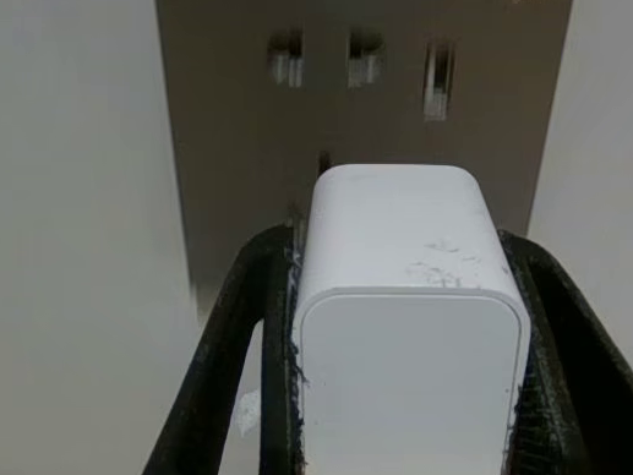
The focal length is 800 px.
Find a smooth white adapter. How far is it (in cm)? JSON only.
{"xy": [409, 318], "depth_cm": 8.4}
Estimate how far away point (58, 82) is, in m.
0.17
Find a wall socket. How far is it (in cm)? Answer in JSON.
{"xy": [360, 49], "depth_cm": 15.4}
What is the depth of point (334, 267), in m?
0.09
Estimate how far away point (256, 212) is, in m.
0.17
